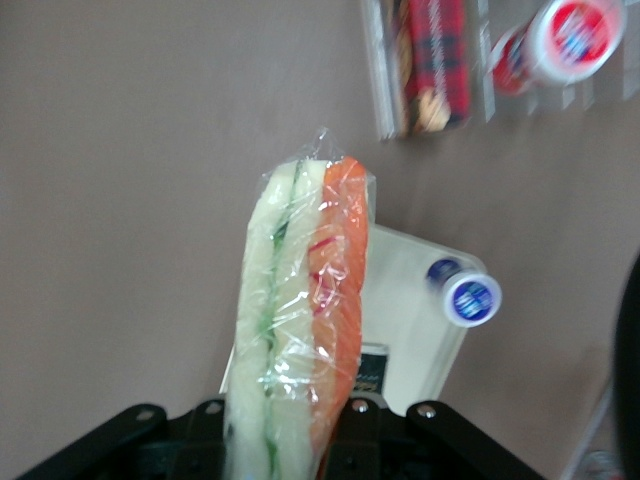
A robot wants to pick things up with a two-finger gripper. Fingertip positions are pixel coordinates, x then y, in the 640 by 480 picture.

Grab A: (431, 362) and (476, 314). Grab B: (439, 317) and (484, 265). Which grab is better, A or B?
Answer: B

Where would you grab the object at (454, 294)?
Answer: [[435, 317], [487, 264]]

